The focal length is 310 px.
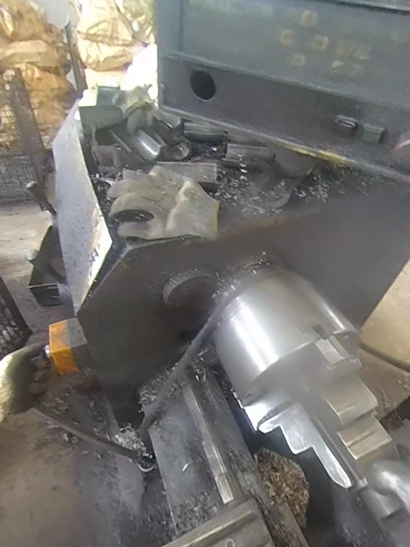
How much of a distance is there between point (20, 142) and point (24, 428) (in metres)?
2.11

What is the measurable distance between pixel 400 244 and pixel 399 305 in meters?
1.45

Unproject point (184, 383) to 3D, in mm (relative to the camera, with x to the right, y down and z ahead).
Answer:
(-41, 217, 619)

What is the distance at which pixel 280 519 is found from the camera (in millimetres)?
476

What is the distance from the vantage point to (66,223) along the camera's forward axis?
22.00 inches

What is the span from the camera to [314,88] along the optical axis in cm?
39.5

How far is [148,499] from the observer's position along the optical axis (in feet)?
3.76

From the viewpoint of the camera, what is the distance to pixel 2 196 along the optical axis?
6.722 ft

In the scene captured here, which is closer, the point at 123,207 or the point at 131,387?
the point at 123,207

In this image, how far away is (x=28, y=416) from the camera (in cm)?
130.8

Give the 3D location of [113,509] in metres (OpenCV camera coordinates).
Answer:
(-0.342, 0.880, 1.171)

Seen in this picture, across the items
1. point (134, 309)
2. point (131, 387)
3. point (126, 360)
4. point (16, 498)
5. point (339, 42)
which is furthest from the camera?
point (16, 498)

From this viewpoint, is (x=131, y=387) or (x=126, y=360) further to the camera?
(x=131, y=387)

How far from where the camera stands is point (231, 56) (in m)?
0.42

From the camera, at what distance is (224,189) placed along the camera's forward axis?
536 mm

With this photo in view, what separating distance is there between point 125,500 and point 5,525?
0.40 m

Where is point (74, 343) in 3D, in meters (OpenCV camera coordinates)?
(-0.229, 0.124, 0.552)

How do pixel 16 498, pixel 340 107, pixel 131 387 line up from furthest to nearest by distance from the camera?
pixel 16 498 → pixel 131 387 → pixel 340 107

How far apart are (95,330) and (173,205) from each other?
246mm

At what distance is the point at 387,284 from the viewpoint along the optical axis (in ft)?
2.64

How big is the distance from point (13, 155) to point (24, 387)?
219.4 centimetres

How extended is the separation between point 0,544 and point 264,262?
4.363ft

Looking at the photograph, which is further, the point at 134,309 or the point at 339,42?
the point at 134,309
